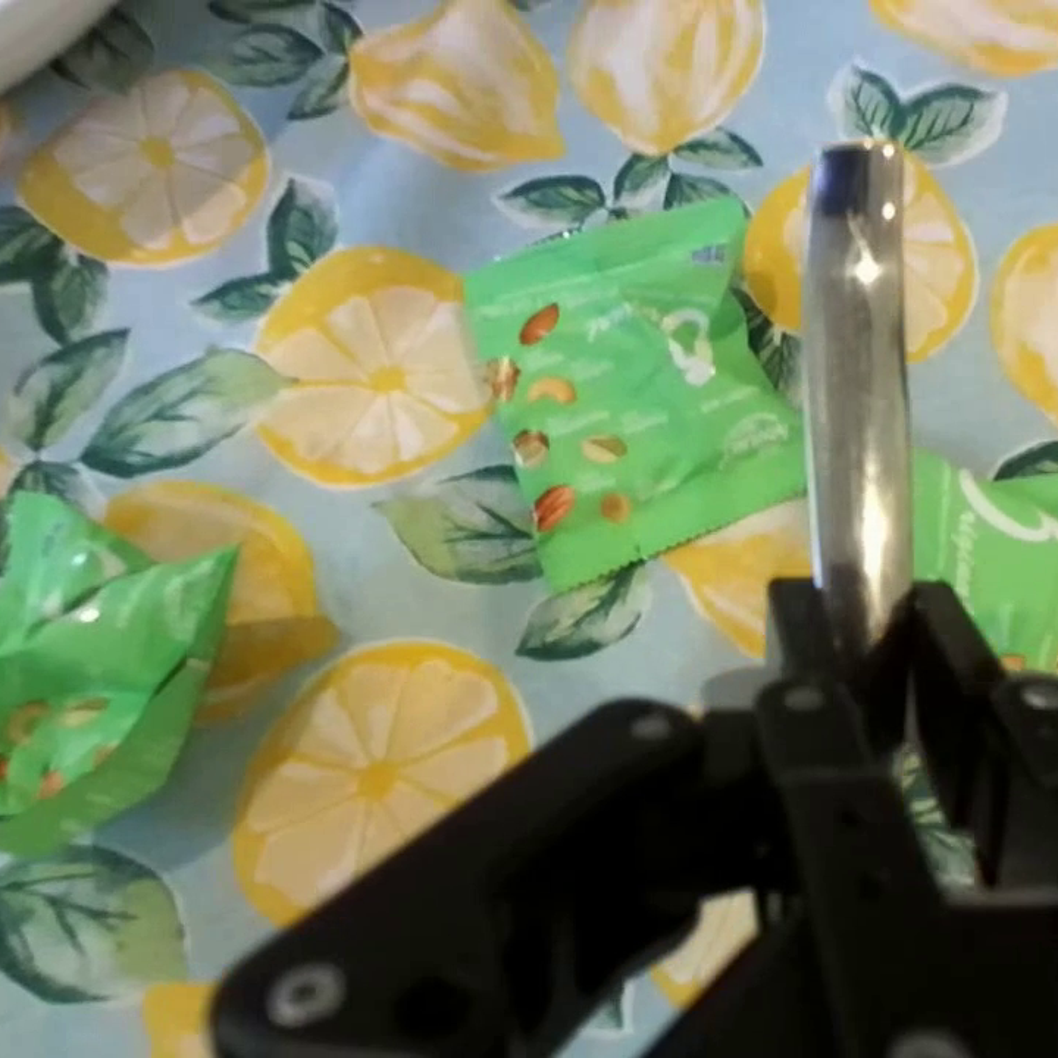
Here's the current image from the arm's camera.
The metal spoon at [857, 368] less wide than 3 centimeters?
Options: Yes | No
Yes
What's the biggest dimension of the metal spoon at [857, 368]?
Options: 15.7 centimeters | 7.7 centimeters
7.7 centimeters
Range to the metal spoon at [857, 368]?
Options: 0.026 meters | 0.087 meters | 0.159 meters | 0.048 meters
0.159 meters
